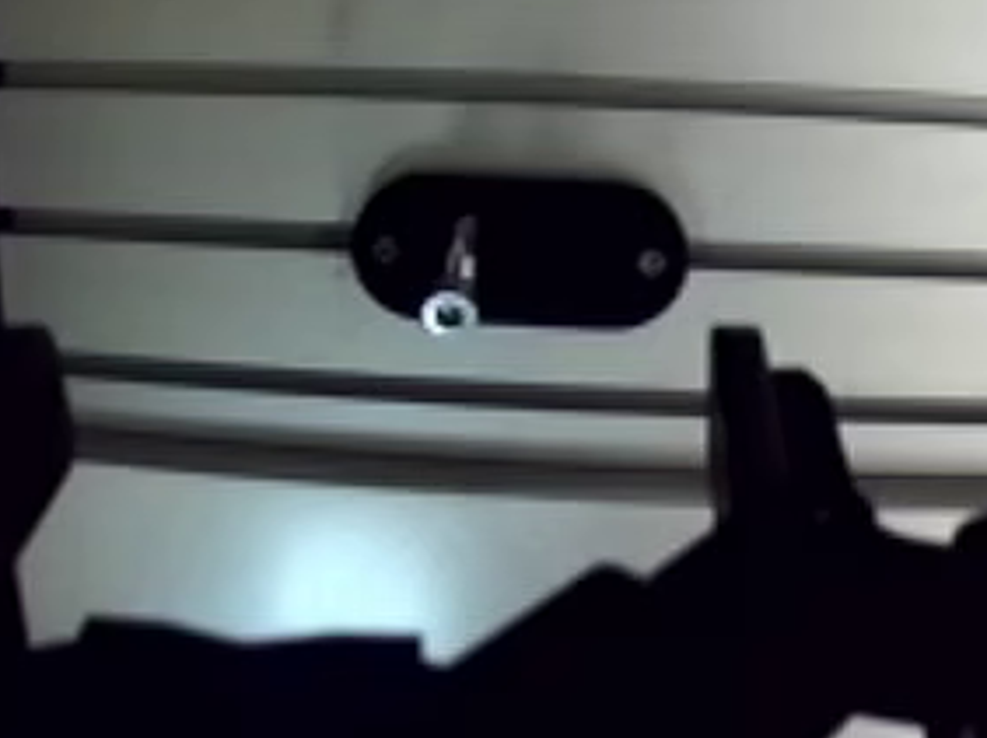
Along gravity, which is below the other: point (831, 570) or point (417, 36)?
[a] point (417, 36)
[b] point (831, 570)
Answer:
[a]
